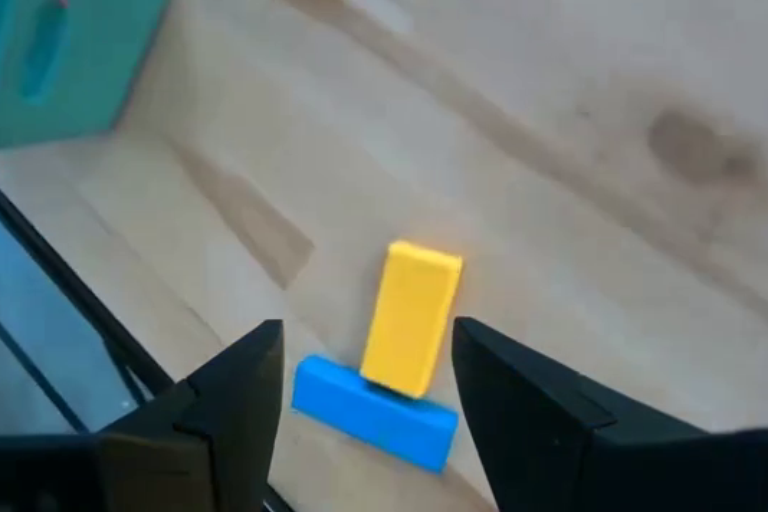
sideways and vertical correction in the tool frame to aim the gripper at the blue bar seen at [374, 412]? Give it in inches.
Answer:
Move the gripper 0.4in to the right and 3.2in down.
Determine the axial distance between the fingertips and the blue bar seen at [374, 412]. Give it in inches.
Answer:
2.9in or so.
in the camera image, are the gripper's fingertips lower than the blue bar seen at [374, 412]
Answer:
No.
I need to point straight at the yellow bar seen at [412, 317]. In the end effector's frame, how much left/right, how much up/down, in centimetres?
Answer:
Go 2.3cm to the right and 3.4cm down.
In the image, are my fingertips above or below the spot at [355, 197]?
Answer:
The fingertips appear below the spot at [355, 197] in the image.
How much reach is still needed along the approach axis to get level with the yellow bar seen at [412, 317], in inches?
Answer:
Looks like 2.9in.
